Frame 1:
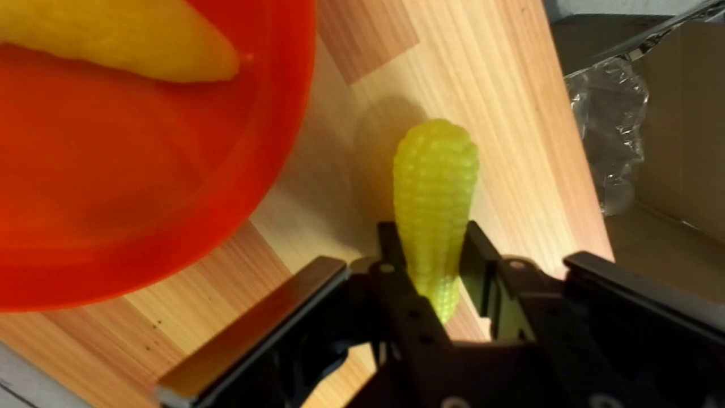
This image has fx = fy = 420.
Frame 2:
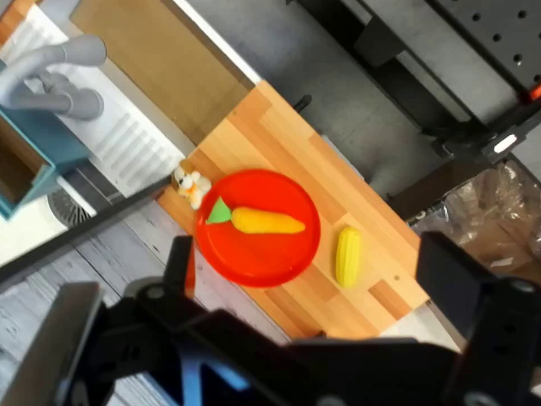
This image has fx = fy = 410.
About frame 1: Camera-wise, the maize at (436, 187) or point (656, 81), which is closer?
maize at (436, 187)
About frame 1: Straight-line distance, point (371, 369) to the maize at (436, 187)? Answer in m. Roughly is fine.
0.12
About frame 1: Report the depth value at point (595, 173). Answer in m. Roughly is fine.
0.81
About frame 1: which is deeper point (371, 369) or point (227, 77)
point (371, 369)
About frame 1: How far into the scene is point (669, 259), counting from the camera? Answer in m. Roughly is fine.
0.70
